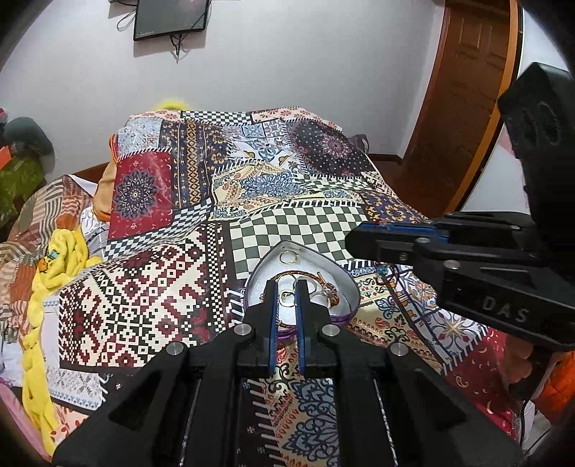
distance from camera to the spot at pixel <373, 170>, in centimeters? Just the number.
65.5
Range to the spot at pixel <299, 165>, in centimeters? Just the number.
57.6
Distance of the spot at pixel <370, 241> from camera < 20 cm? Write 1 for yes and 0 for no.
1
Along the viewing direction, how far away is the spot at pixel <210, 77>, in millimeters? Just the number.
991
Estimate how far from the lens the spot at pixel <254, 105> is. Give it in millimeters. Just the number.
1235
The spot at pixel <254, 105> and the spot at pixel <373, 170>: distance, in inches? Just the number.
38.3
